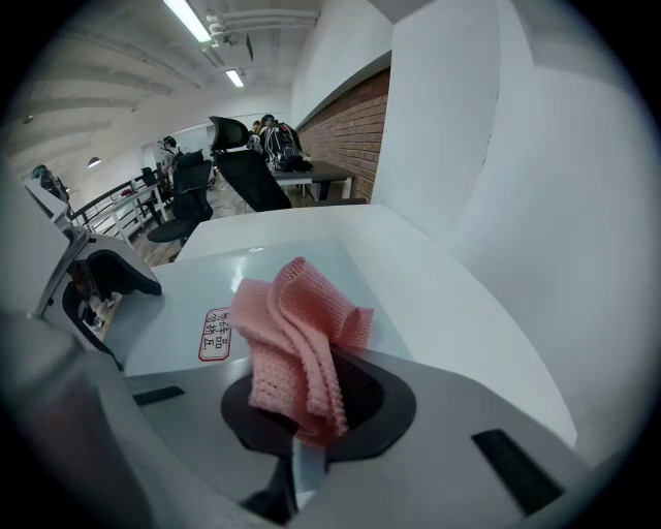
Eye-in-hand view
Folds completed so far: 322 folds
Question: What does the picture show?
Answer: It shows a fisheye view of a pink cloth at a gripper over a white table in an office-like room.

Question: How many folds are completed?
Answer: 322 folds have been completed so far.

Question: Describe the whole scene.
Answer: A pink textured cloth is held at the gripper above a white table, with a small red-bordered label beside it. Behind the table are black office chairs, a desk with backpacks on it and a brick wall section. The room has white walls and bright ceiling lights.

Question: Estimate the distance from the camera to the board at (207, 278). Report lengths in centimeters.
Answer: 15.7 cm

Question: Is the label at (216, 334) nearer to the camera than the surface at (207, 236), or the other way round?
Answer: the label at (216, 334)

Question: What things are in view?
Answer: Pink cloth, gripper, white table, red-bordered label, black chairs, backpacks, brick wall, ceiling lights.

